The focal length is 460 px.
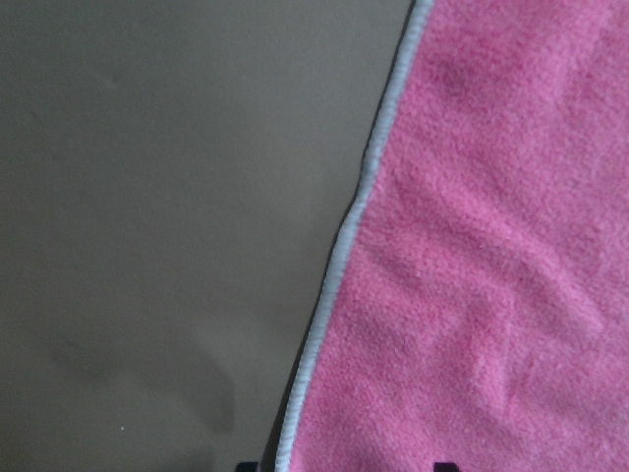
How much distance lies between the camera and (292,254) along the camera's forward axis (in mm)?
175

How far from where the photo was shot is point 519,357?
18.5 centimetres

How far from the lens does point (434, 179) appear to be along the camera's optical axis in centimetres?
17.5

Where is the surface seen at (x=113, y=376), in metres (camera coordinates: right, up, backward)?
(-0.076, -0.052, -0.173)

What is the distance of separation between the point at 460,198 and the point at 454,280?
32mm

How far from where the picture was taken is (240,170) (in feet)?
0.559

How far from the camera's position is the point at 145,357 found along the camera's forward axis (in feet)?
0.570

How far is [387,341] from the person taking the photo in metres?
0.180

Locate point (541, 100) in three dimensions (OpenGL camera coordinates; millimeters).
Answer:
(87, 53, -175)

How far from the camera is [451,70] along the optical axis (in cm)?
17.2

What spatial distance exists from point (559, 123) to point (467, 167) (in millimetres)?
40

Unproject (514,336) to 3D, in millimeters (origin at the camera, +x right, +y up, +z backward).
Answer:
(80, -39, -184)

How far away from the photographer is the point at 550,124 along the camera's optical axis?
0.176 meters

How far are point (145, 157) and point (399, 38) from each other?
0.104 meters

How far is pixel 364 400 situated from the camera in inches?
7.13

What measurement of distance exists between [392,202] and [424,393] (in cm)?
7.8

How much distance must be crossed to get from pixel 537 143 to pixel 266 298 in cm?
12.0

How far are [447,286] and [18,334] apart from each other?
16.3cm
